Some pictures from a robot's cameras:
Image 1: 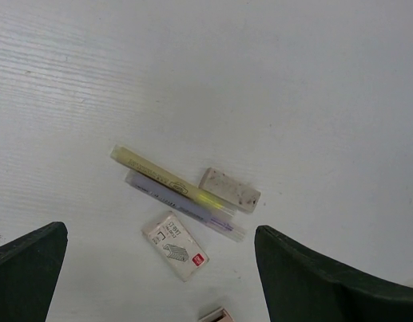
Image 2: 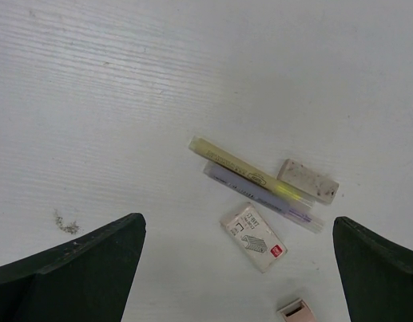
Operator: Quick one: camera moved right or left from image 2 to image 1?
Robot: right
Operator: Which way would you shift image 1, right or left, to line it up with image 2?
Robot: right
